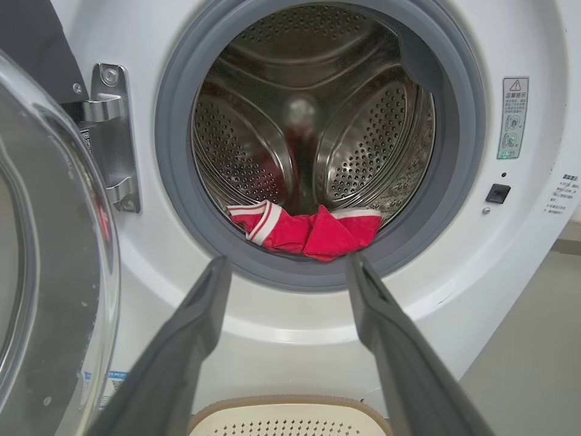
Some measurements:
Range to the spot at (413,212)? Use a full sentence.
The distance from the camera to the spot at (413,212) is 36.2cm.
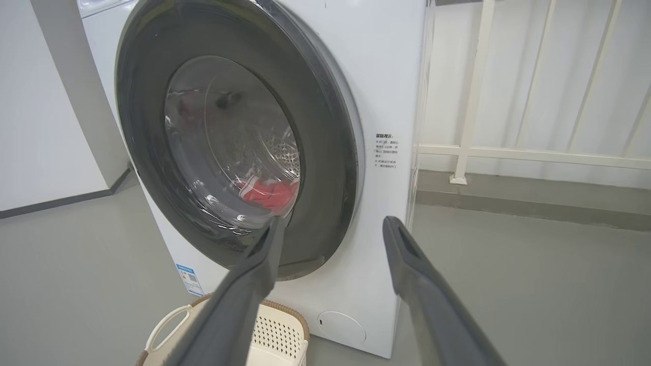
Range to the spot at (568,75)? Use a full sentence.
The distance from the camera to the spot at (568,75) is 81.3cm.
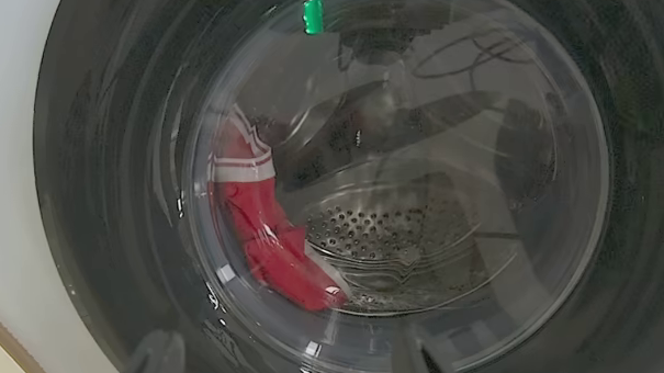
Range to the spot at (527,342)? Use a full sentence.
The distance from the camera to the spot at (527,342) is 39.4cm.
